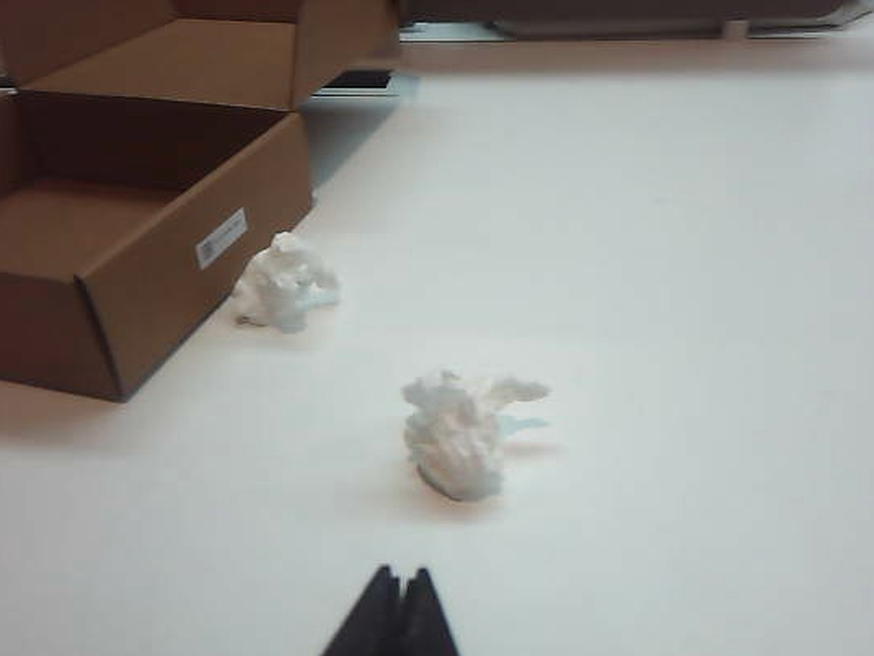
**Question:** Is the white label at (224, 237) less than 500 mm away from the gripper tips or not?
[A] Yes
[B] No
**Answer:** A

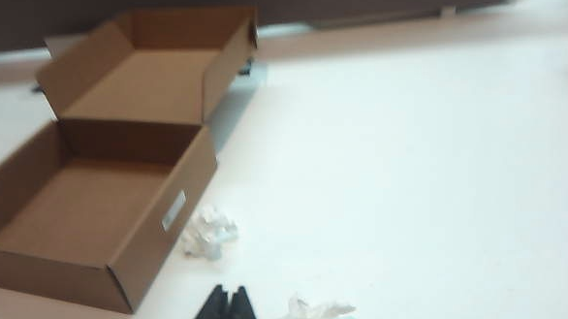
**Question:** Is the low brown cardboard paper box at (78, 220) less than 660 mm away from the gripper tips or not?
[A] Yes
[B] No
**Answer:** A

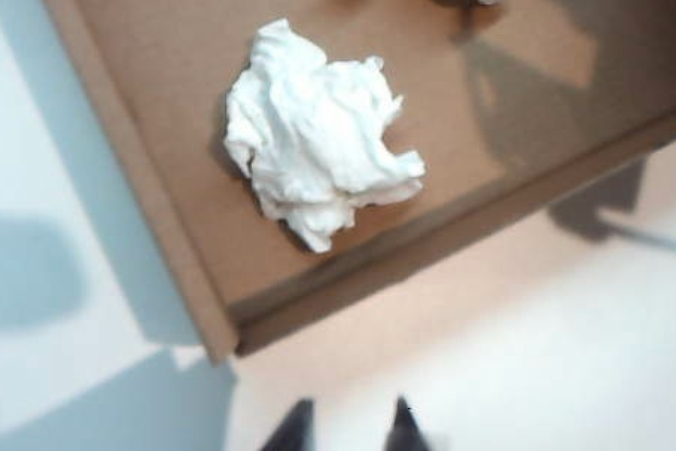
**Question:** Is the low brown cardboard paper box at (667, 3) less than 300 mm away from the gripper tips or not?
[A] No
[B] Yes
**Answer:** B

